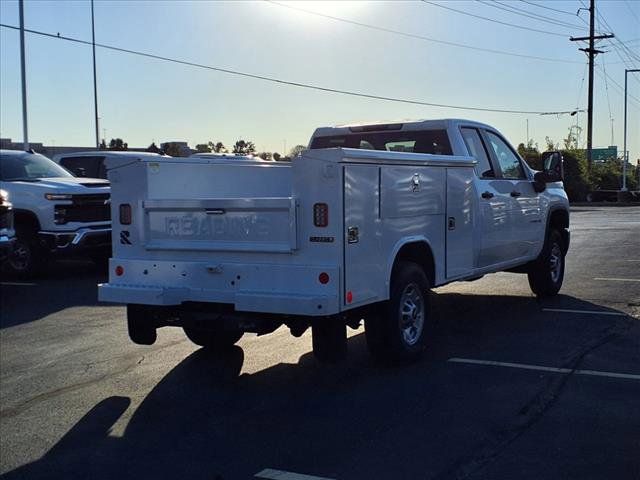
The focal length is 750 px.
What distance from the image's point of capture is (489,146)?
8641 millimetres

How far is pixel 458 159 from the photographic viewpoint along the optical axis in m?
7.22

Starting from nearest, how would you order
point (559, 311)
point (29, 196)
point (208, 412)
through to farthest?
point (208, 412) → point (559, 311) → point (29, 196)

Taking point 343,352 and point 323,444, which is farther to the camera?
point 343,352

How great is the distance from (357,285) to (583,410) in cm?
186

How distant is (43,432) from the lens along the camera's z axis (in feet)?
17.4

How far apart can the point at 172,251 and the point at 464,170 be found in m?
2.99

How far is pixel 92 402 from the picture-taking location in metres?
5.96

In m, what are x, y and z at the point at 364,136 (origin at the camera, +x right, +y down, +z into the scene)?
(0.50, -1.16, 8.42)

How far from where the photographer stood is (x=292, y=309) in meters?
5.61

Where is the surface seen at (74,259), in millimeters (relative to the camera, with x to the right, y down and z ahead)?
(-5098, 405, 15594)

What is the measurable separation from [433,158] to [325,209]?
5.24ft

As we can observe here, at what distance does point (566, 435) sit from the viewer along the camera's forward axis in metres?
4.89

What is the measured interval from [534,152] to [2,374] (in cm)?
5432

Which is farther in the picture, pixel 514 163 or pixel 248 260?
pixel 514 163

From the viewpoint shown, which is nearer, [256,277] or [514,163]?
[256,277]

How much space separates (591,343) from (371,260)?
9.40 feet

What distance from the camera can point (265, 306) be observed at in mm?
5746

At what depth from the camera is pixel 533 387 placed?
19.6ft

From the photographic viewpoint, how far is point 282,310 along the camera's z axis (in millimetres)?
5660

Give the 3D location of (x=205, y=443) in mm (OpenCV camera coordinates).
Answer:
(-762, 1355, 5000)

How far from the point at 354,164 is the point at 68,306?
5.89m

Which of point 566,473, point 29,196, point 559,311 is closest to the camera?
point 566,473
